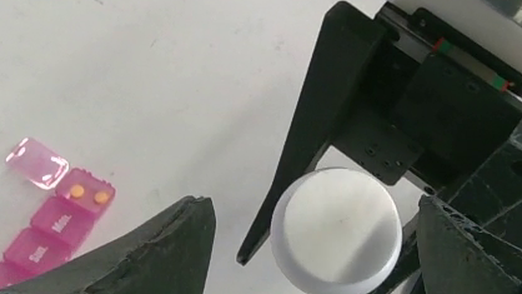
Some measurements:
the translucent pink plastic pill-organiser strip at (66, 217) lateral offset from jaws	left by 18.8 cm
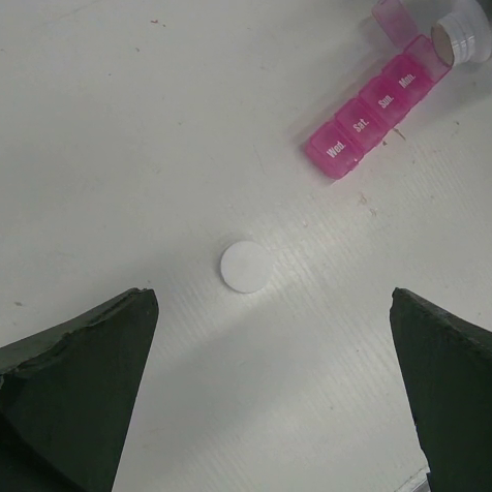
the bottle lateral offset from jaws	right by 15.1 cm
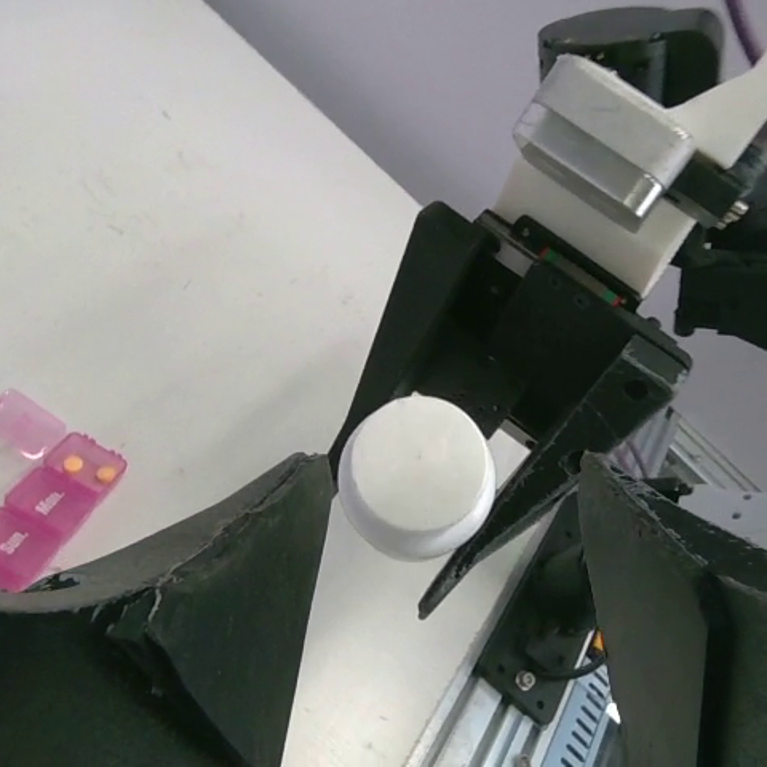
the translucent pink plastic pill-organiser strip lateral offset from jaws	left by 23.6 cm
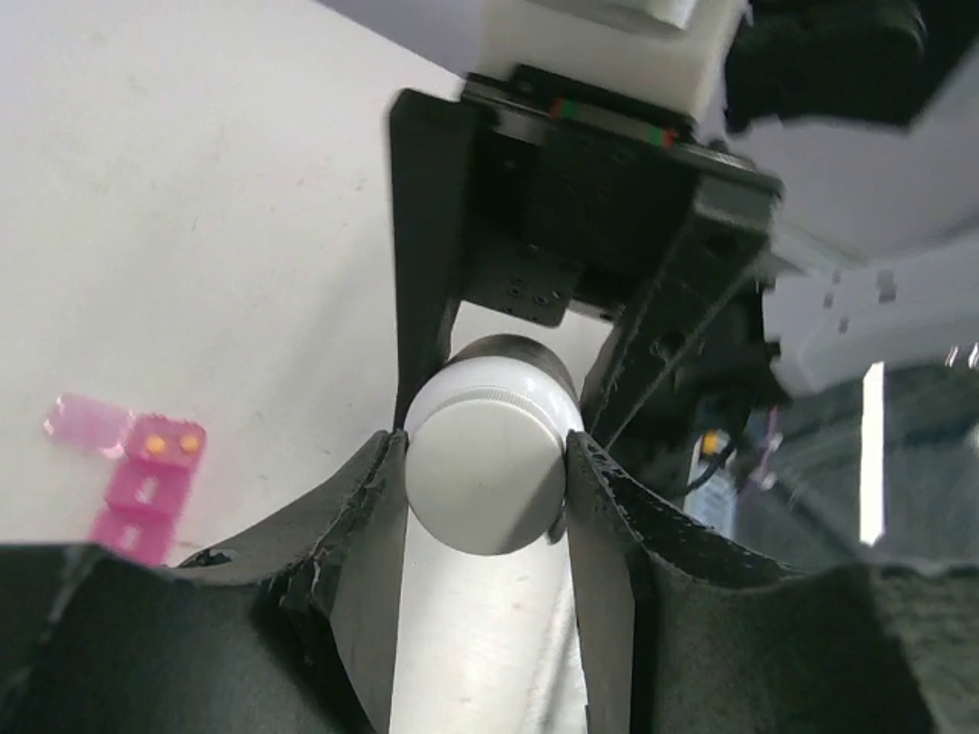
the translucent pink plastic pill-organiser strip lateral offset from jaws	left by 19.7 cm
